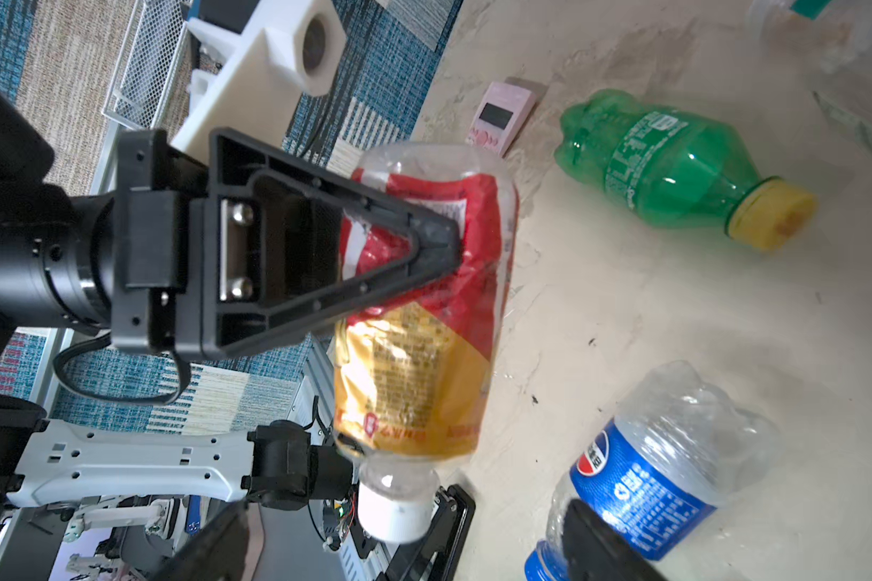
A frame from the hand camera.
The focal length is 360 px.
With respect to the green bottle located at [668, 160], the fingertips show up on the left side of the frame.
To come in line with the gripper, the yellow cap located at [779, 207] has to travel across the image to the left.
